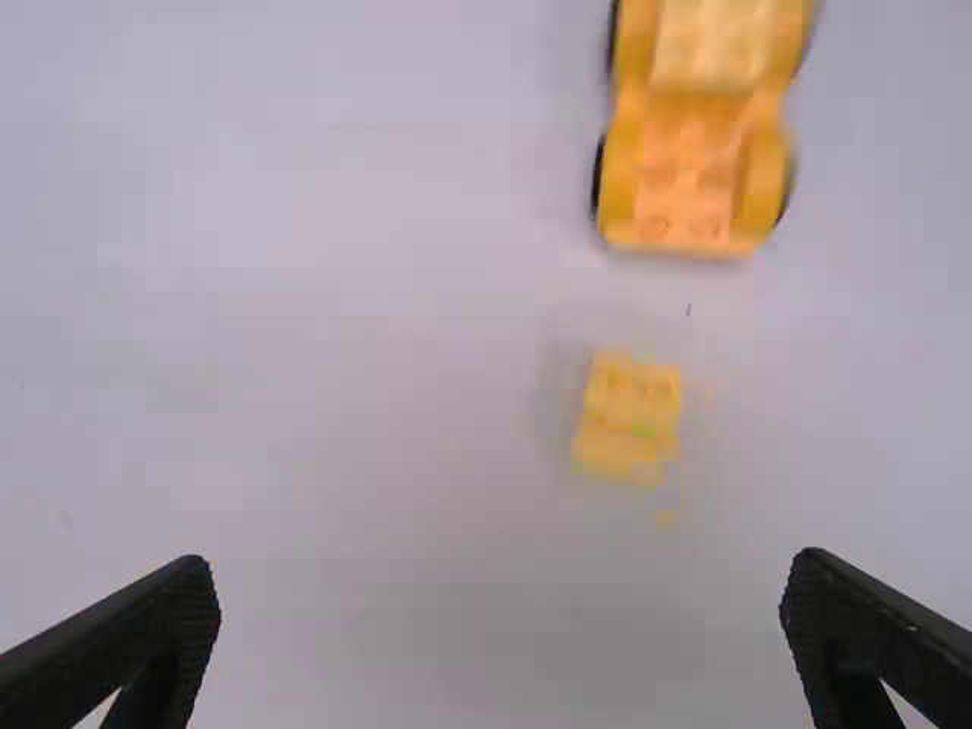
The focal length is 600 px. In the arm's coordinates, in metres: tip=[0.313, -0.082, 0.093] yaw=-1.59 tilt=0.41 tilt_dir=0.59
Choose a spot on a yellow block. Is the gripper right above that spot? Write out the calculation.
Yellow block: at (626, 418)
Going straight down, the gripper lands at: (583, 423)
Gap right in the picture ~ 0.016 m
Gap up in the picture ~ 0.003 m
Picture right, in the arm's axes = (cos(yaw), sin(yaw)) = (cos(-1.59), sin(-1.59)) = (-0.019, -1.000)
Picture up, in the arm's axes = (-sin(yaw), cos(yaw)) = (1.000, -0.019)
Move = gap right * picture right + gap up * picture up = 0.016 * (-0.019, -1.000) + 0.003 * (1.000, -0.019) = (0.003, -0.016) m
New position = tip + move = (0.313, -0.082) + (0.003, -0.016) = (0.316, -0.098) m
Distance to move = sqrt(0.003**2 + (-0.016)**2) = 0.016 m
Lined up (within 0.02 m)? 0.016 < 0.02, so yes
